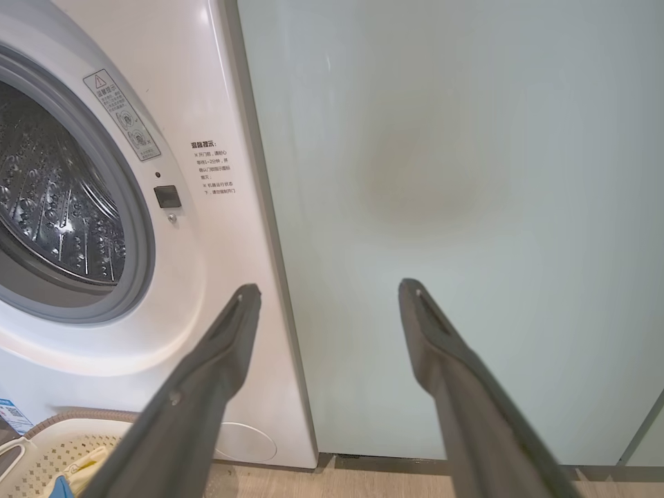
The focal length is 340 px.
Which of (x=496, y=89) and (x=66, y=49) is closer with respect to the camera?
(x=496, y=89)

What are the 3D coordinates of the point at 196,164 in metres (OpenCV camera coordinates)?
(-0.114, -0.071, 0.285)

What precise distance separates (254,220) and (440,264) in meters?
0.174

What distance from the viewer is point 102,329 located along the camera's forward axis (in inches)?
17.26

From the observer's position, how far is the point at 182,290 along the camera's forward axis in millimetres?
383

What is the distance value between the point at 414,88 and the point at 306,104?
0.080 meters

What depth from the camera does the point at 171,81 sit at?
254 millimetres

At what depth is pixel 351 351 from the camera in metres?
0.378

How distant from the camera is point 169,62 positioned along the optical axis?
0.247m

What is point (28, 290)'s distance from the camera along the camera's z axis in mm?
441

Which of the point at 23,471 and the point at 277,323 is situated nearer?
the point at 277,323

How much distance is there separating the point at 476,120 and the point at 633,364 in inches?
12.60

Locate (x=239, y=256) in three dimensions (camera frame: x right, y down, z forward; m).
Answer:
(-0.090, 0.007, 0.329)

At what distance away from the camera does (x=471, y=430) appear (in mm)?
64

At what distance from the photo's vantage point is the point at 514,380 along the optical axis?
37.6cm

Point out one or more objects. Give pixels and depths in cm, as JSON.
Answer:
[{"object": "cream basket", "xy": [21, 456], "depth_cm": 46.2}, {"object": "white washing machine", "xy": [215, 291], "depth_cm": 35.4}]

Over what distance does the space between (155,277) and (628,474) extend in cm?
72.5

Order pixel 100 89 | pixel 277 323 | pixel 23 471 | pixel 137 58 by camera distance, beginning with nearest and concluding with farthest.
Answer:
pixel 137 58 → pixel 100 89 → pixel 277 323 → pixel 23 471
